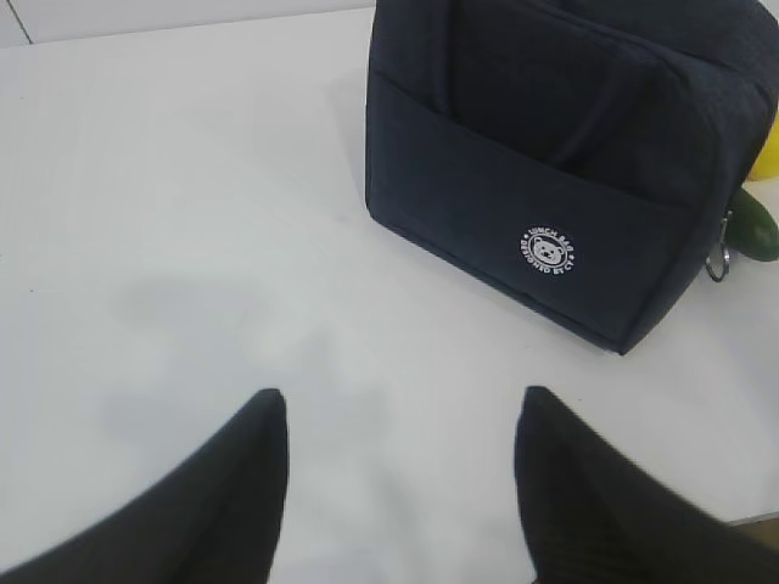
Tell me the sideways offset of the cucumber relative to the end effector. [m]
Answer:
Right by 0.26 metres
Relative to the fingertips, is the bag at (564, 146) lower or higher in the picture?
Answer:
Higher
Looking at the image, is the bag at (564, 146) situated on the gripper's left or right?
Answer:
Right
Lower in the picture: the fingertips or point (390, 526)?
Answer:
Point (390, 526)
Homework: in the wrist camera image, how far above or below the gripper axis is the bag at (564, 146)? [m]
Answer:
Up by 0.02 metres
